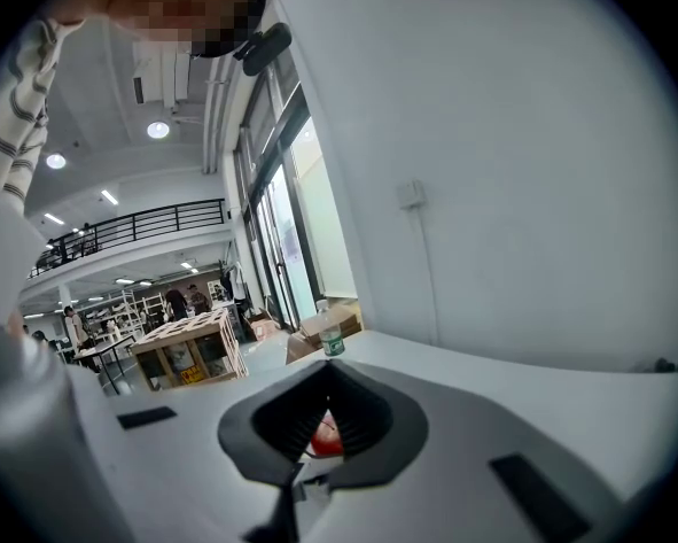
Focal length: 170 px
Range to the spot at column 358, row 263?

Approx. 78.0 cm.

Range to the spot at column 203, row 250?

Approx. 419.9 cm.

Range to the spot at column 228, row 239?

Approx. 411.5 cm.

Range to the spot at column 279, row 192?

Approx. 201.4 cm.

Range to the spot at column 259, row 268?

Approx. 348.1 cm.

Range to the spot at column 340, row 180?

Approx. 74.9 cm.

